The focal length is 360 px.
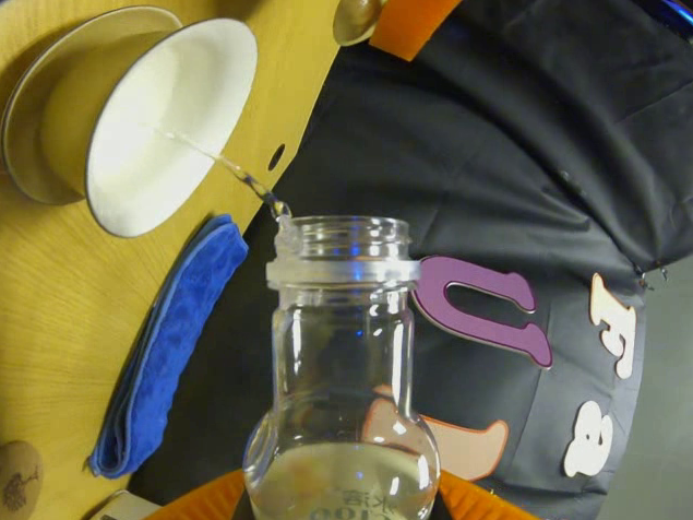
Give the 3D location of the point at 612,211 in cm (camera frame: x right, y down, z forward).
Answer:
(95.8, -25.0, 99.5)

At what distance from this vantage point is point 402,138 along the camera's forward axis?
0.82m

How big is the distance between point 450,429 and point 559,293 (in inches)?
21.96

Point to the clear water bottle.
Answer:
[341, 425]

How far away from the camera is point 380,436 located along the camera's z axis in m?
0.08

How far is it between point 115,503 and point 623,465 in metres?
1.38

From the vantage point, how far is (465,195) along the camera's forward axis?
82.0cm

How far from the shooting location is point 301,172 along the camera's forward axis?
75.5 cm

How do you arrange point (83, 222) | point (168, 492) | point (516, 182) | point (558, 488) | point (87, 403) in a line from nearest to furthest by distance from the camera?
point (83, 222) → point (87, 403) → point (168, 492) → point (558, 488) → point (516, 182)

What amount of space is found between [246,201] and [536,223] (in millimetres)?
770

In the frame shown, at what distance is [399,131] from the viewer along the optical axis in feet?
2.71

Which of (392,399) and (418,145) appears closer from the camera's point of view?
(392,399)

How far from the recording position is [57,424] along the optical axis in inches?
7.15

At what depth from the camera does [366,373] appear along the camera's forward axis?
0.09m

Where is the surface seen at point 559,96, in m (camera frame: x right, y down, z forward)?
(0.591, -0.561, 0.760)

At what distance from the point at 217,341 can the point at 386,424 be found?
0.54 m

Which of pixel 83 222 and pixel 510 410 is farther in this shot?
pixel 510 410

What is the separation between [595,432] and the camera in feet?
2.28
